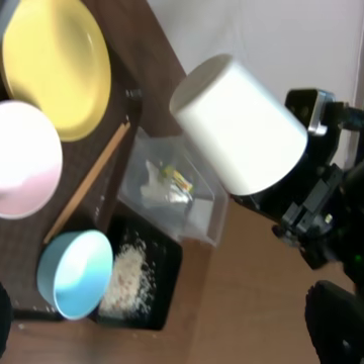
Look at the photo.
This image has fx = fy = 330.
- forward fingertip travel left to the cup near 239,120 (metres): 0.148
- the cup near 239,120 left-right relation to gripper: right
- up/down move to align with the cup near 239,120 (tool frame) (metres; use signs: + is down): -0.012
